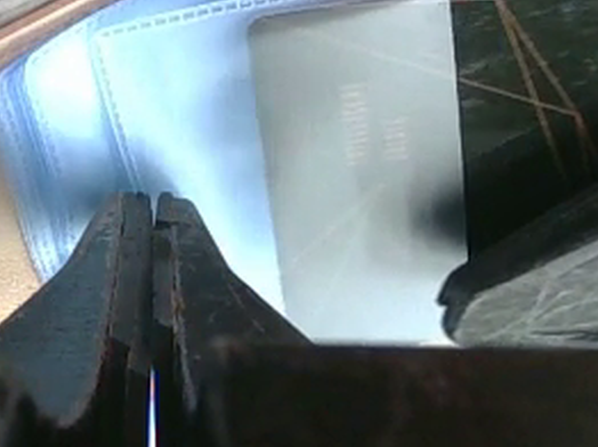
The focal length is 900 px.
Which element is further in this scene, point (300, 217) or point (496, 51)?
point (300, 217)

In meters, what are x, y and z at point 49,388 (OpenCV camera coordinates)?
(-0.020, 0.013, 0.071)

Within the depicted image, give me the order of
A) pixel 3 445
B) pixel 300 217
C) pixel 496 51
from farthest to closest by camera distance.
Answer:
pixel 300 217
pixel 496 51
pixel 3 445

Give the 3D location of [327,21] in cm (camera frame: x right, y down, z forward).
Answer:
(0.4, -3.0, 13.4)

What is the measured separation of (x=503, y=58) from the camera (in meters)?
0.134

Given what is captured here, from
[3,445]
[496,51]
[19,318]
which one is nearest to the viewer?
[3,445]

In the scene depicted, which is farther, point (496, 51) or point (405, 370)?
point (496, 51)

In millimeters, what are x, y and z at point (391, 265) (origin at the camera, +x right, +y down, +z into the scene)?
(15, 7, 158)

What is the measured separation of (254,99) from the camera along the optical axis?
0.468 feet

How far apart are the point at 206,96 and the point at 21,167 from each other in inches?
1.21

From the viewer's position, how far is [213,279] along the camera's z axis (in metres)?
0.103

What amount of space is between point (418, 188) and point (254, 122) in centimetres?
2.8

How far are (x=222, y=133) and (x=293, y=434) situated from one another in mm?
113

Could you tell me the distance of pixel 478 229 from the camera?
15.2 centimetres

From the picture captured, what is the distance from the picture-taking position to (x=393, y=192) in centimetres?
14.9

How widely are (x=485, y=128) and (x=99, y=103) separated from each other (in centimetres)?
5.9

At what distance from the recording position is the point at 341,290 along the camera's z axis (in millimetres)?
163

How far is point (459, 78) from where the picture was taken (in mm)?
137

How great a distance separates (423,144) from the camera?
14.4cm

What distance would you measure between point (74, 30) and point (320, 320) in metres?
0.072

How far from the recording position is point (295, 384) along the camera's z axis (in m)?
0.035

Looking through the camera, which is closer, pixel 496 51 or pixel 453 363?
pixel 453 363
